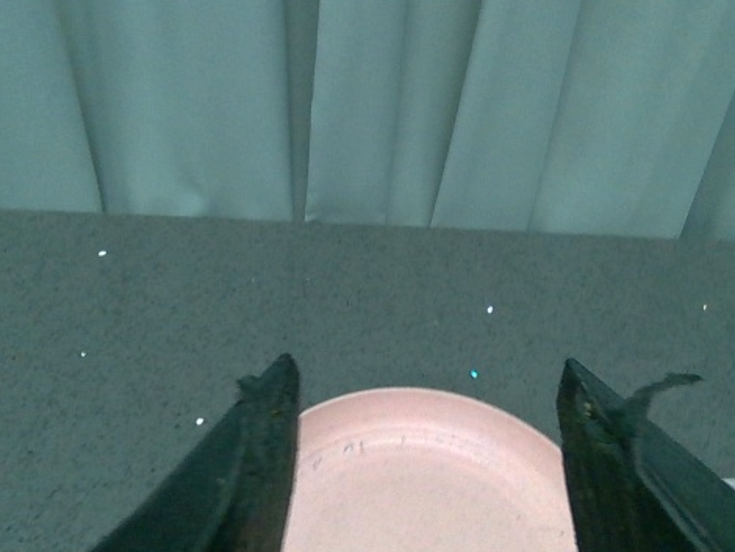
The depth of point (493, 27) is 49.7 centimeters.
From the viewpoint of this photo, point (179, 304) is 50.5 centimeters away.
The z-distance from the camera to point (121, 252) is 55.5 centimeters.
Along the camera's viewing axis, point (505, 407) is 44.4 centimeters out.
The extra depth of point (346, 161) over point (344, 340) is 9.0 centimeters.
By my estimate, point (570, 454) is 9.2 centimeters from the camera.
